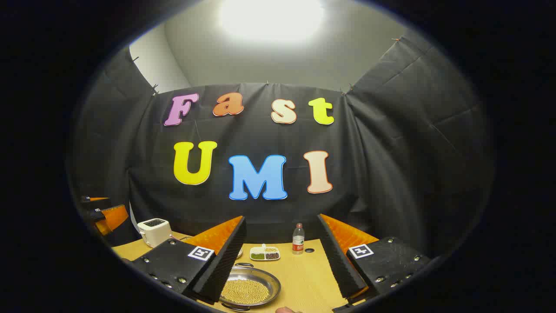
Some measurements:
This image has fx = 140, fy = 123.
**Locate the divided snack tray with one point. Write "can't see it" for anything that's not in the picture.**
(x=265, y=253)

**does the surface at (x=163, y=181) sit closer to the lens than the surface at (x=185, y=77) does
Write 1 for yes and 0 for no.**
1

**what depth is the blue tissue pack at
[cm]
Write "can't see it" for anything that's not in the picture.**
can't see it

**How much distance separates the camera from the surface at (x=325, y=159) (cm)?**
85.9 cm.

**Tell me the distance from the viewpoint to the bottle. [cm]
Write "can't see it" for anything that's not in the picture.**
Depth: 59.9 cm.

